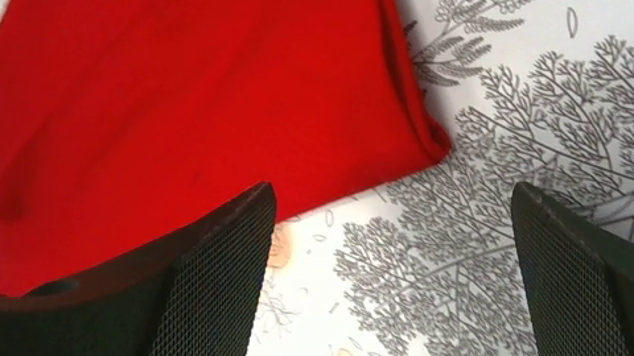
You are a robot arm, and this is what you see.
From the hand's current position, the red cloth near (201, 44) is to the left.
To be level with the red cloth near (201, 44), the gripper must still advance nine centimetres.
